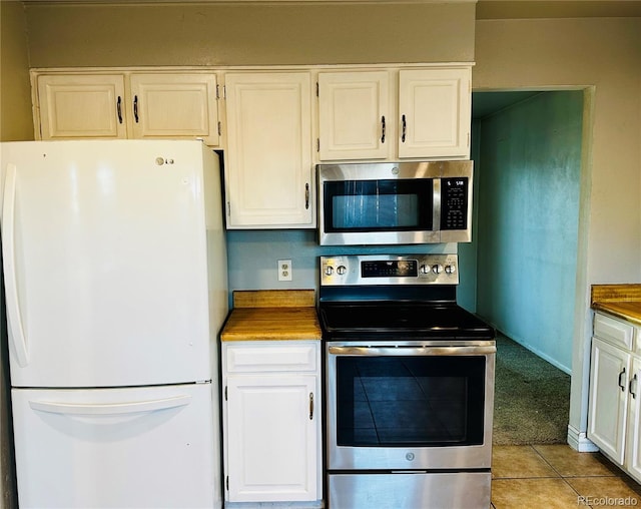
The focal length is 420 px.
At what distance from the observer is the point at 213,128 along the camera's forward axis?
6.93 feet

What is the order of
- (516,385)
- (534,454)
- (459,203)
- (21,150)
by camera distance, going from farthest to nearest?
(516,385)
(534,454)
(459,203)
(21,150)

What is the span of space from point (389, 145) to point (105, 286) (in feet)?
4.80

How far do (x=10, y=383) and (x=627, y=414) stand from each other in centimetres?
288

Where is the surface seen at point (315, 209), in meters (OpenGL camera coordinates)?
(-0.02, 0.23, -2.18)

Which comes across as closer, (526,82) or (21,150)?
(21,150)

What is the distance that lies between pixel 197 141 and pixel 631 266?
8.03 feet

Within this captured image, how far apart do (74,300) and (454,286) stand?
1.89 meters

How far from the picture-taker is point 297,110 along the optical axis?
212 centimetres

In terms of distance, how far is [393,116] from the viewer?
2.12 m

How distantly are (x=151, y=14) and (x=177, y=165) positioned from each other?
94cm

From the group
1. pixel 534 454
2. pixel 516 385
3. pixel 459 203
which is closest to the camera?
pixel 459 203

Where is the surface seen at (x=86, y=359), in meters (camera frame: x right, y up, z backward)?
(-0.95, -0.43, -1.70)

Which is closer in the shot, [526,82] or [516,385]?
[526,82]

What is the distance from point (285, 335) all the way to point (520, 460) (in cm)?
161

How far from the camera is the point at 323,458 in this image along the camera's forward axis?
1974 millimetres

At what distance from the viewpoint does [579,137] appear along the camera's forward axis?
11.1 feet

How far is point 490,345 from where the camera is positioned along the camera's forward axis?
1.87m

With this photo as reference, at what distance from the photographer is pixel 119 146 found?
5.38ft

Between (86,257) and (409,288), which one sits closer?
(86,257)

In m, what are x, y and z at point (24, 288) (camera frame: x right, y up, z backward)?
(-1.17, -0.13, -1.65)

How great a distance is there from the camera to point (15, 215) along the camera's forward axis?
63.7 inches

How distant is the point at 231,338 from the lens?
6.23 ft
